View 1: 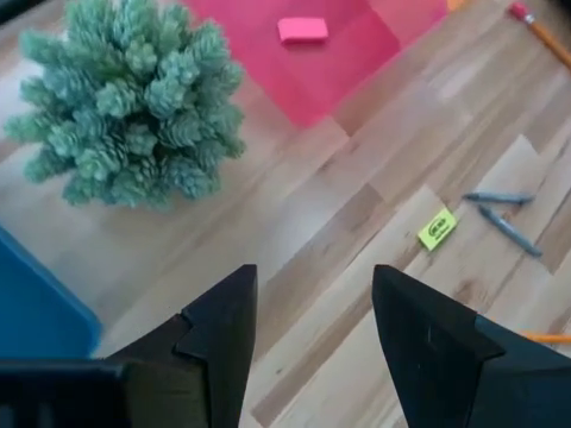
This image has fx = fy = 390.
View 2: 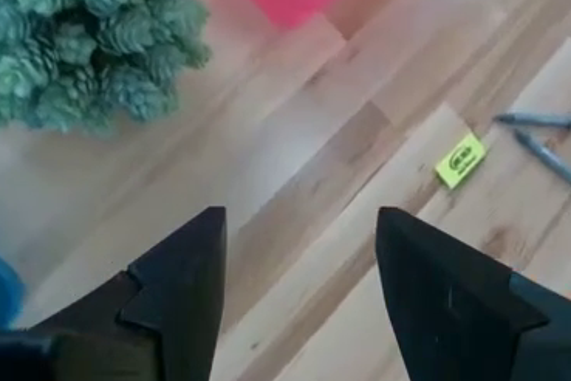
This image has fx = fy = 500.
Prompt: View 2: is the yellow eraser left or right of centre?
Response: right

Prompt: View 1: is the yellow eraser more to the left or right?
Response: right

